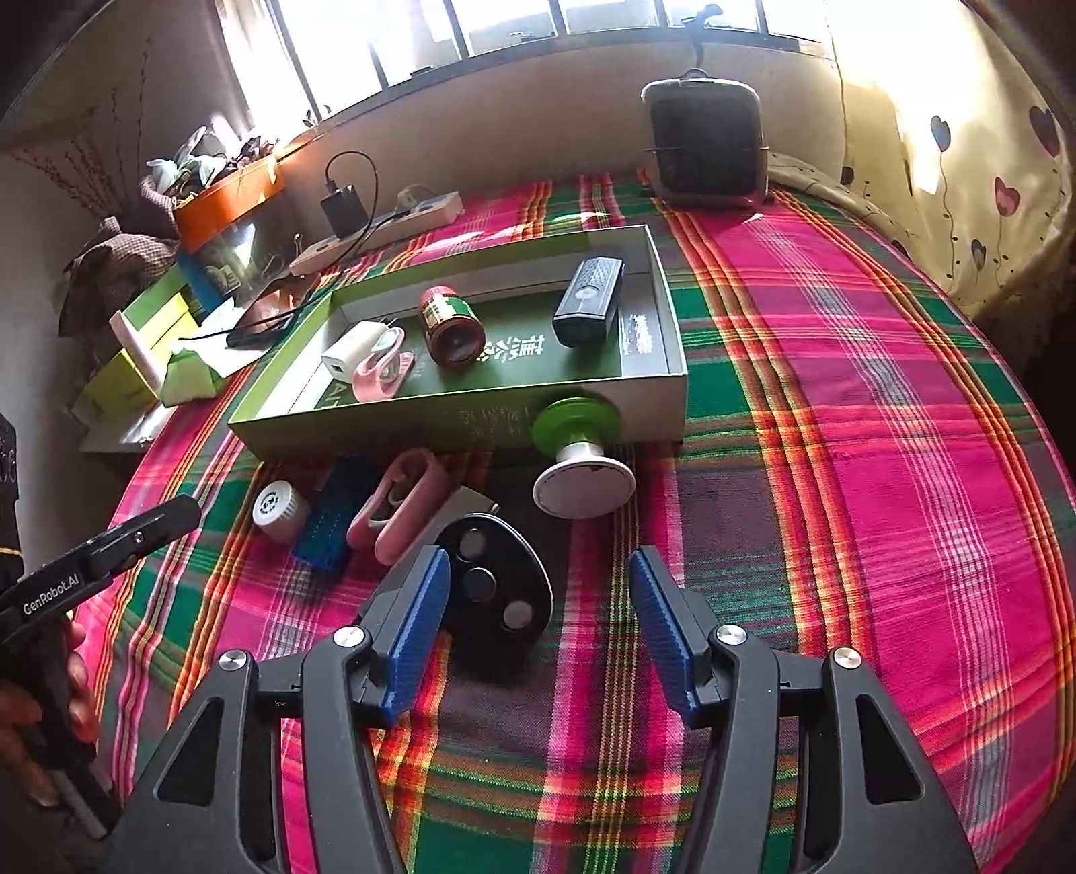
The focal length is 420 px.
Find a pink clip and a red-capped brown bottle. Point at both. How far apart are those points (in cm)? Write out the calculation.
Pink clip: at (380, 372), depth ≈ 20.8 cm
Red-capped brown bottle: at (452, 325), depth ≈ 20.3 cm
Offset in the image plane ≈ 4.6 cm
Depth offset = 20.8 − 20.3 = 0.5 cm
Distance = √(offset in the image plane² + depth offset²) = √(4.6² + 0.5²) = 4.6 cm
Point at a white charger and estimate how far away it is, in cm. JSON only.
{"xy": [350, 347], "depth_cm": 23.3}
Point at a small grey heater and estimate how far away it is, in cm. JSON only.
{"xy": [707, 140], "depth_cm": 26.8}
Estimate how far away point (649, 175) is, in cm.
33.3
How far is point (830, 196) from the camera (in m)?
0.310
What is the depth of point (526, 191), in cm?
46.3
